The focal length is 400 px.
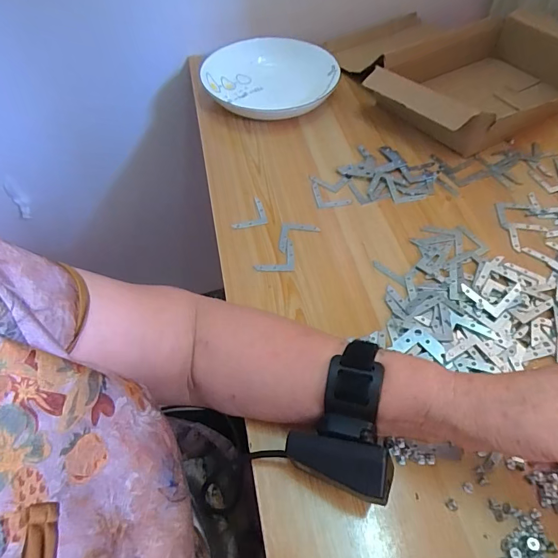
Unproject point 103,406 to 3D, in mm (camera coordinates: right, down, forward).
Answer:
(-91, 66, 209)

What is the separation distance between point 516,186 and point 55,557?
0.561m

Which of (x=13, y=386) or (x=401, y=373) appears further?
(x=401, y=373)

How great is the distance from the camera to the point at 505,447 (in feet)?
0.771

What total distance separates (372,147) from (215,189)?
0.720 feet

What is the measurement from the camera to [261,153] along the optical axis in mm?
536

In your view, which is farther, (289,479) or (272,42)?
(272,42)

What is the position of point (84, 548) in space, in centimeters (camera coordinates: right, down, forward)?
(-8.4, 11.6, 17.4)

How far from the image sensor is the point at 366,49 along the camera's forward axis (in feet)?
2.536

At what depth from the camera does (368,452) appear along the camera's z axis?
26.2 centimetres

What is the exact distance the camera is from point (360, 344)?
291 millimetres

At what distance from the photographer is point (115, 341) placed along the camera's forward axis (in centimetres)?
25.1

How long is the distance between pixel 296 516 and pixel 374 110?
519mm

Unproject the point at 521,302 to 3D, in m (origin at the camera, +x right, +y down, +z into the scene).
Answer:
(0.230, 0.023, 0.383)

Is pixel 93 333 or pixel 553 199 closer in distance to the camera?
pixel 93 333

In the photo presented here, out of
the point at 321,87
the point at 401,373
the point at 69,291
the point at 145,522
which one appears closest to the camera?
the point at 145,522

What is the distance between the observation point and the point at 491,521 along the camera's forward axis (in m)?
0.285

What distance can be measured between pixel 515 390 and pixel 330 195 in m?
0.311

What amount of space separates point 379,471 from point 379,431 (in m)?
0.032

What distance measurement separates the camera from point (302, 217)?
46.6 cm

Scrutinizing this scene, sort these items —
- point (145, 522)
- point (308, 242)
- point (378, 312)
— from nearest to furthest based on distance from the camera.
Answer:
point (145, 522)
point (378, 312)
point (308, 242)

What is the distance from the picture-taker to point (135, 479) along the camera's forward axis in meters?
0.205

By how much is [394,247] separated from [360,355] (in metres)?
0.192
